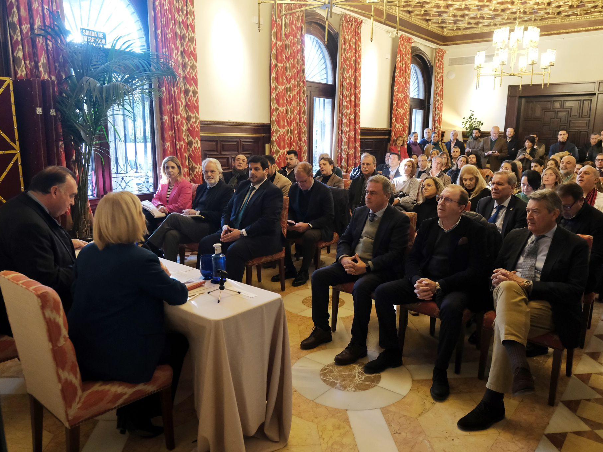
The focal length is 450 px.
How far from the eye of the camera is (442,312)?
2689 millimetres

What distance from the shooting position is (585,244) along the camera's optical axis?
8.13 feet

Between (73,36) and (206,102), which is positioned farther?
(206,102)

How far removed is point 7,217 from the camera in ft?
7.46

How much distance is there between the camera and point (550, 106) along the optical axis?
10.6 metres

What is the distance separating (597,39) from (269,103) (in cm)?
774

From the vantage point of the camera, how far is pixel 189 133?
6061 millimetres

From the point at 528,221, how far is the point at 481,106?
987 cm

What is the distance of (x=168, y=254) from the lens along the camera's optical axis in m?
4.32

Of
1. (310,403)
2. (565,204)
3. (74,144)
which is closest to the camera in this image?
(310,403)

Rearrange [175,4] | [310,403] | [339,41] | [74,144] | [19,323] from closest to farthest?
[19,323] < [310,403] < [74,144] < [175,4] < [339,41]

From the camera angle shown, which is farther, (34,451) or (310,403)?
(310,403)

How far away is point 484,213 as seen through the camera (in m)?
3.81

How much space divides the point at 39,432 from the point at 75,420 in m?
0.38

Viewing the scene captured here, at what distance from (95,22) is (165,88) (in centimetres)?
102

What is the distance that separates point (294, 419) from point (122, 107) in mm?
3487

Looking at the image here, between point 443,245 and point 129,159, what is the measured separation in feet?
14.0

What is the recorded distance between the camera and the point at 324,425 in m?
2.39

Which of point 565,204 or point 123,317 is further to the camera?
point 565,204

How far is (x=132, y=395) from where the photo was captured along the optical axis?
196cm

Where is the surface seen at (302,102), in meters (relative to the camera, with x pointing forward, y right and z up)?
(7.76, 0.02, 2.14)

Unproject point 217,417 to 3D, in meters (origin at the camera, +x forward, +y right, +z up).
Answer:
(2.03, -0.38, -0.86)

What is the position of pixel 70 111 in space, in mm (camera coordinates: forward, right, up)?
(4242, -2144, 1067)
